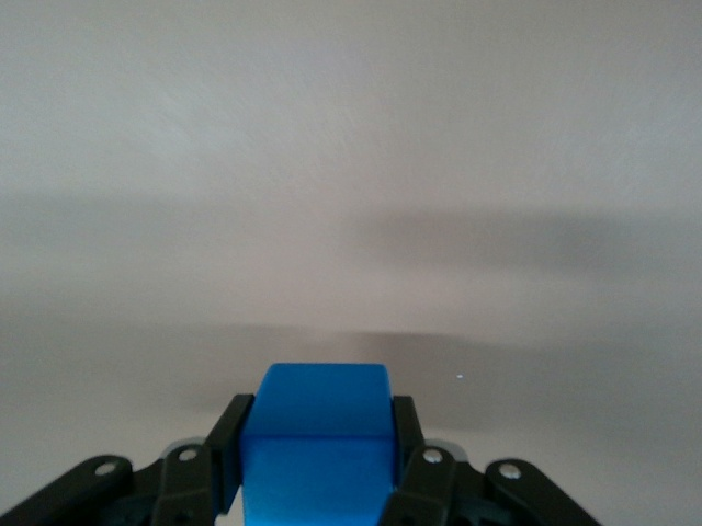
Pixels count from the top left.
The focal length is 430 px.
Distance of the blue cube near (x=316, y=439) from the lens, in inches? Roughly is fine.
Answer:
I'd estimate 5in.
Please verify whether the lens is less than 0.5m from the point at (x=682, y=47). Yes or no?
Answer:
yes
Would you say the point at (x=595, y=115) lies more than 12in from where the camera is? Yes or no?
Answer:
no
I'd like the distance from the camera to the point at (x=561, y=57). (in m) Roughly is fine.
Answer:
Looks like 0.20m.
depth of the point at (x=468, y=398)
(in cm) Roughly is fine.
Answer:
I'd say 24cm.
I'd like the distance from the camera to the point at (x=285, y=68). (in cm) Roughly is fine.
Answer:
21cm or so.
